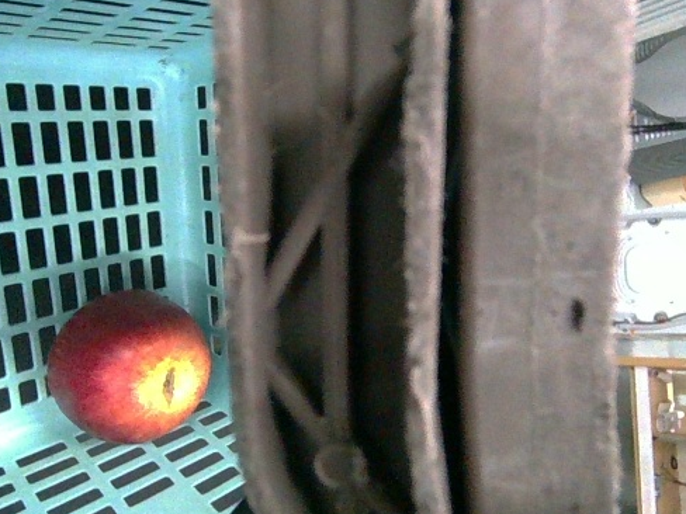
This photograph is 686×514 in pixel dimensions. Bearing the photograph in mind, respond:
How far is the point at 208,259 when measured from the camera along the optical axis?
329 mm

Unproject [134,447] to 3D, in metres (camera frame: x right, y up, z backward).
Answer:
(-0.110, -0.101, -0.297)

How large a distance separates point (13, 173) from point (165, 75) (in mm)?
94

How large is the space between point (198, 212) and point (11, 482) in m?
0.166

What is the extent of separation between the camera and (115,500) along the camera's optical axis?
10.48 inches

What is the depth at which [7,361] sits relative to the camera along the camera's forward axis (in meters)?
0.283

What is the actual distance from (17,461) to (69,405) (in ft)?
0.204

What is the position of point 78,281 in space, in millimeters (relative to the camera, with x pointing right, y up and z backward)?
(-141, -13, -298)

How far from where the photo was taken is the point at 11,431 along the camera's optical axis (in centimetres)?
28.9

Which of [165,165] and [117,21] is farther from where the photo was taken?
[165,165]

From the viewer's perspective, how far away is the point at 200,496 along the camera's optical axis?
0.271 m

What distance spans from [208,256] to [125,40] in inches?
4.92

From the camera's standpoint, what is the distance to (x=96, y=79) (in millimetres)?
283

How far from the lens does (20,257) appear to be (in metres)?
0.277

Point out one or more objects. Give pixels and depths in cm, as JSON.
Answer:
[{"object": "apple", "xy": [128, 368], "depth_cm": 25.4}]

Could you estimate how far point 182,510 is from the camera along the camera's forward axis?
0.263 m
